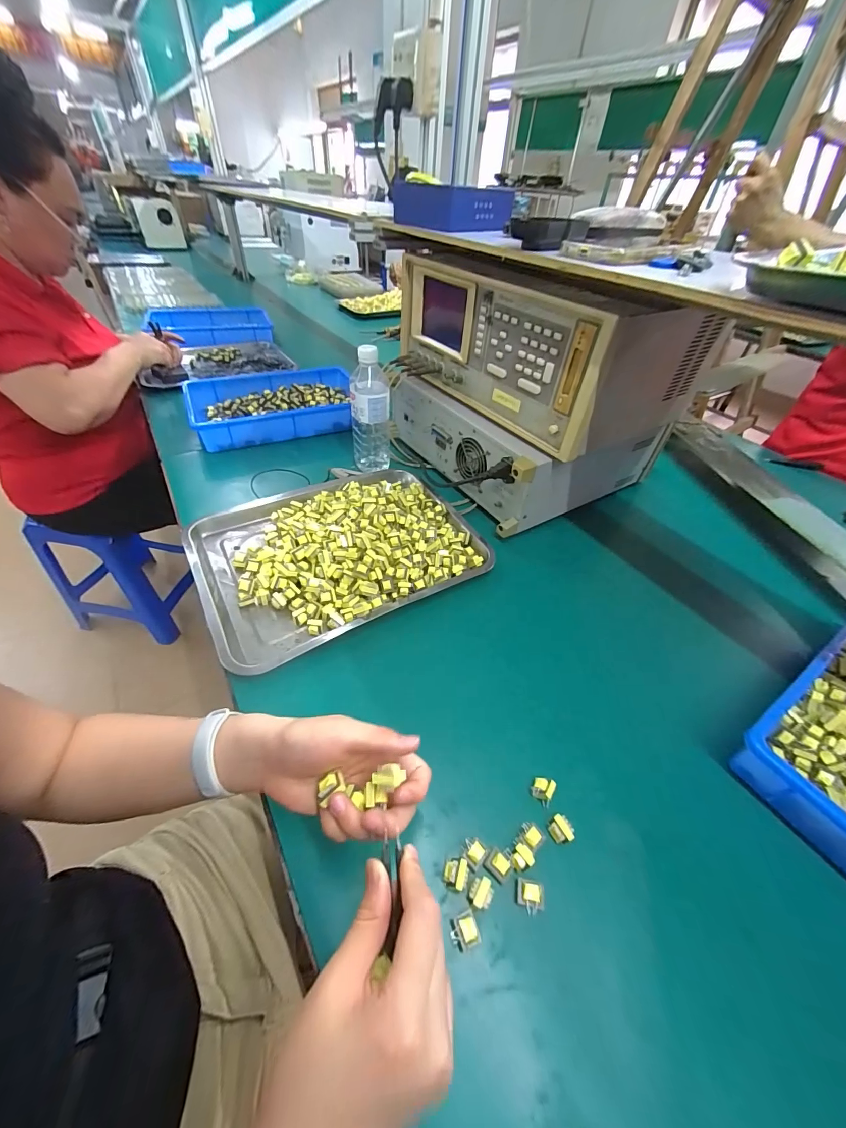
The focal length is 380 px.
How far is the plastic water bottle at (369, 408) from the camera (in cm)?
68.4
